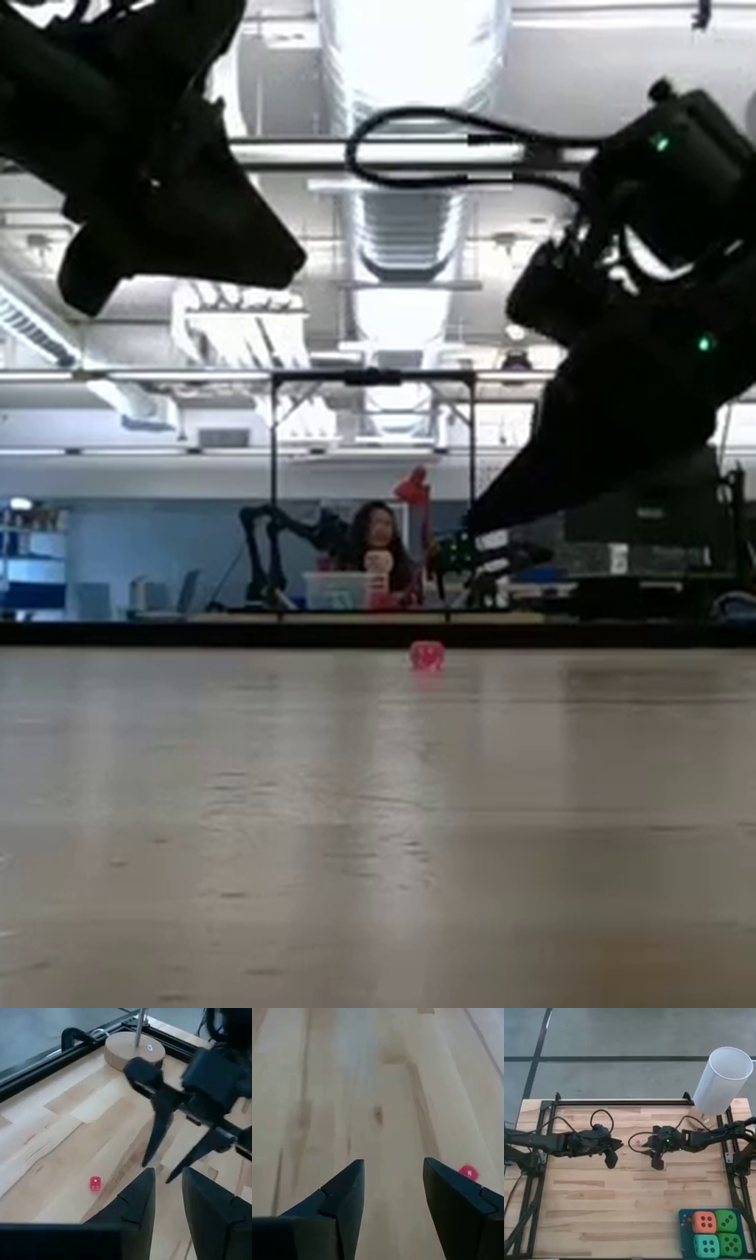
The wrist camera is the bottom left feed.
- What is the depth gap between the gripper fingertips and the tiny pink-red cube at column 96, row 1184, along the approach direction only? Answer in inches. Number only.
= 6.6
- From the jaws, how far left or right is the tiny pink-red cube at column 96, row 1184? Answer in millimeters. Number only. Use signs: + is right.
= -83
